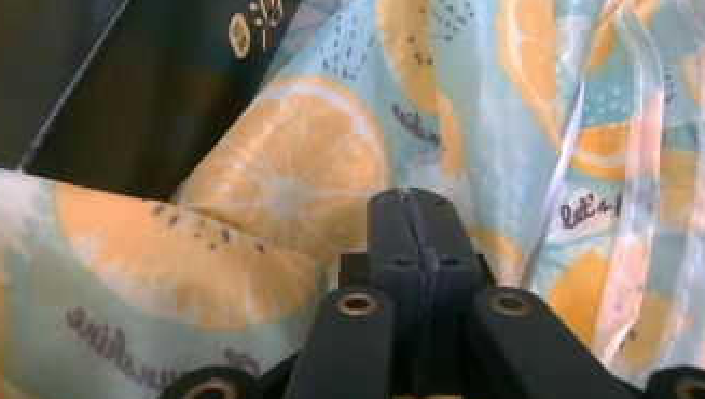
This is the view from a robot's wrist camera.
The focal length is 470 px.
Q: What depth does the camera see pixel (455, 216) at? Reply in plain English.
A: The camera sees pixel (455, 216) at a depth of 9.3 centimetres.
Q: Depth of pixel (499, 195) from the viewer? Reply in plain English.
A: From where the picture was taken, pixel (499, 195) is about 9.7 centimetres away.
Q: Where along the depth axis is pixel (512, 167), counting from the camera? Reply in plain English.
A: The estimated depth of pixel (512, 167) from the camera is 9.7 centimetres.
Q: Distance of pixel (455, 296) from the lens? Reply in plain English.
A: The range from the camera to pixel (455, 296) is 7.9 centimetres.
